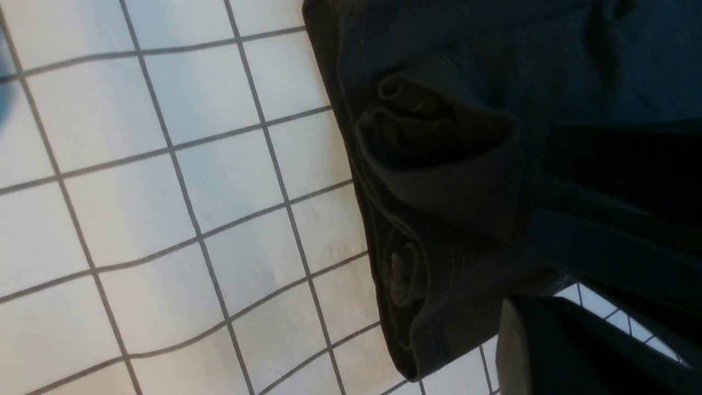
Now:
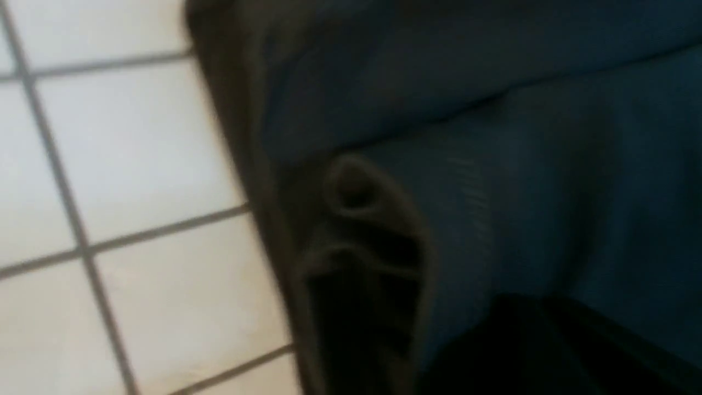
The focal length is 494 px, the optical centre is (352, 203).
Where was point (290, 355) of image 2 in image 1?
[354, 182]
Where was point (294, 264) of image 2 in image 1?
[353, 133]
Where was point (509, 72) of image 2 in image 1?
[448, 39]
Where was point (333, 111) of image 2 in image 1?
[365, 61]
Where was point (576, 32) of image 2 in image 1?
[481, 17]
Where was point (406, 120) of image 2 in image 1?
[399, 64]
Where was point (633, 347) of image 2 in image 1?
on the gripper
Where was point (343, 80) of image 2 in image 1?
[369, 46]
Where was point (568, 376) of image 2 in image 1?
on the gripper
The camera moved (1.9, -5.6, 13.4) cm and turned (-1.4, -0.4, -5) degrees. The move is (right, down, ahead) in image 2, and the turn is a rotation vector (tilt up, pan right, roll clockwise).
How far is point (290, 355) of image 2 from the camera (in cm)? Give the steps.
In image 1: (354, 182)
Lens distortion: small
Without the rotation = (354, 182) rotated by (1.4, 0.4, 5) degrees = (360, 170)
Shift in y = 170 − 355 = -185 px
Pixels from centre = 170 − 203 = -33 px
Depth = (focal length × move down − pixels from centre × move ahead) ÷ shift = (494 × (-5.6) − (-33) × 13.4) ÷ (-185) = (-2766.4 − (-442.2)) ÷ (-185) = -2324.2 ÷ (-185) = 12.6 cm
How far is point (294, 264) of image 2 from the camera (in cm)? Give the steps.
In image 1: (353, 133)
Lens distortion: small
Without the rotation = (353, 133) rotated by (1.4, 0.4, 5) degrees = (363, 121)
Shift in y = 121 − 264 = -143 px
Pixels from centre = 121 − 203 = -82 px
Depth = (focal length × move down − pixels from centre × move ahead) ÷ shift = (494 × (-5.6) − (-82) × 13.4) ÷ (-143) = (-2766.4 − (-1098.8)) ÷ (-143) = -1667.6 ÷ (-143) = 11.7 cm
